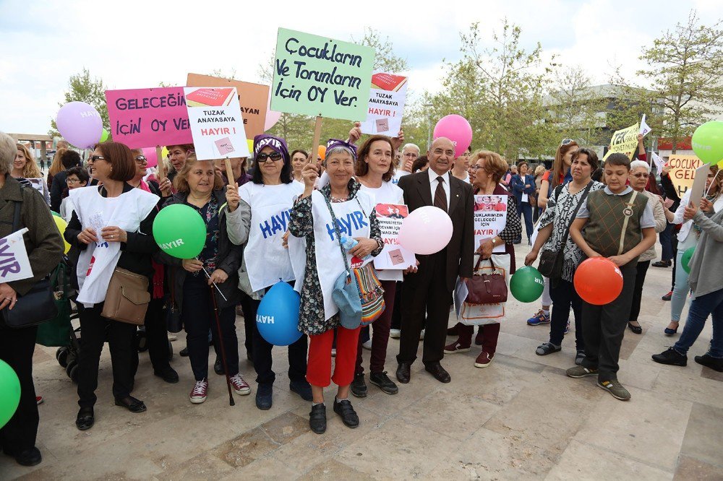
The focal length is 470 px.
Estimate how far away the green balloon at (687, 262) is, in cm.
541.8
